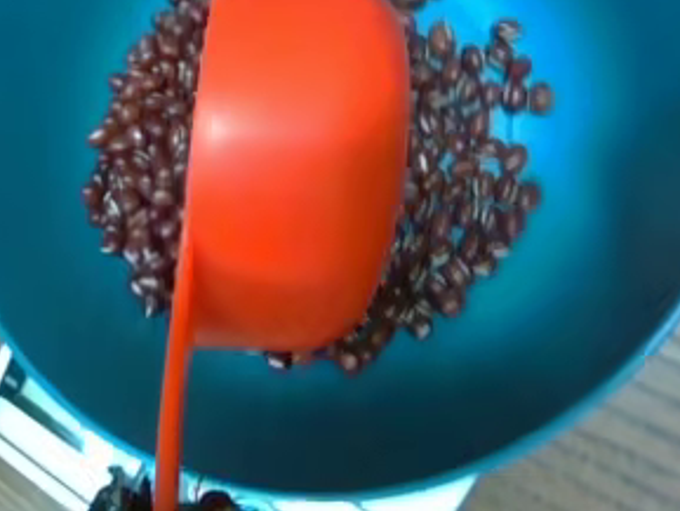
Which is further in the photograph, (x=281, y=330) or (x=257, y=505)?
(x=257, y=505)

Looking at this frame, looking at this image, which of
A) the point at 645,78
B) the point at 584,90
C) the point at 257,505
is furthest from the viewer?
the point at 257,505

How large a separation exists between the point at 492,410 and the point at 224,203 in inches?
3.34

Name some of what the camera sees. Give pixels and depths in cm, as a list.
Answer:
- red scoop (292,147): 11.0 cm
- beans (474,182): 20.5 cm

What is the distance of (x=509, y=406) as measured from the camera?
0.543 ft

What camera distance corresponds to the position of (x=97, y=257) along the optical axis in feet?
0.68

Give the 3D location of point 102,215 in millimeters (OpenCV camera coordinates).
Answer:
(-67, -11, 209)

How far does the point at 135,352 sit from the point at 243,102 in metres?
0.10

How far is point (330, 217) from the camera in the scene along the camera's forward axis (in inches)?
4.54

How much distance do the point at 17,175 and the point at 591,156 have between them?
14.2cm

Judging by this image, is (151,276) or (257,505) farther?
(257,505)

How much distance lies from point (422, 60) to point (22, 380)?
0.17 metres

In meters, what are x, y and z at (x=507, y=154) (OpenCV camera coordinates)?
(0.041, -0.026, 0.205)

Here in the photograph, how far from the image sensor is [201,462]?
0.526 feet

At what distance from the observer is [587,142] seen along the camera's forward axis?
197 millimetres

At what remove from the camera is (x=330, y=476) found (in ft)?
0.52

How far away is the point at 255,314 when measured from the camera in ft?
0.39

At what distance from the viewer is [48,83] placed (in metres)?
0.20
